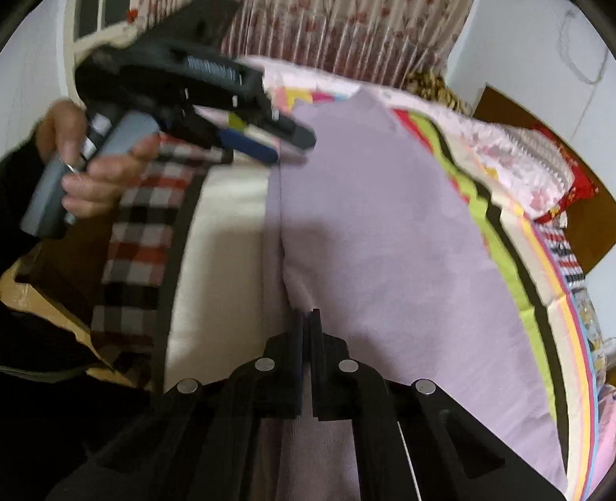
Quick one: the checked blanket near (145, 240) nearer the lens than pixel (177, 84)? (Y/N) N
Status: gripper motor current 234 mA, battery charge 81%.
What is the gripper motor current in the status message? The gripper motor current is 234 mA.
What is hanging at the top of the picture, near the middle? It is a patterned curtain hanging in folds.
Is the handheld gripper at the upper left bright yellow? No, that handheld gripper is mostly black and dark grey.
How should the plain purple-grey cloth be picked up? Pinch it gently by an edge and lift slowly so that it doesn't bunch up or drag the bedding along.
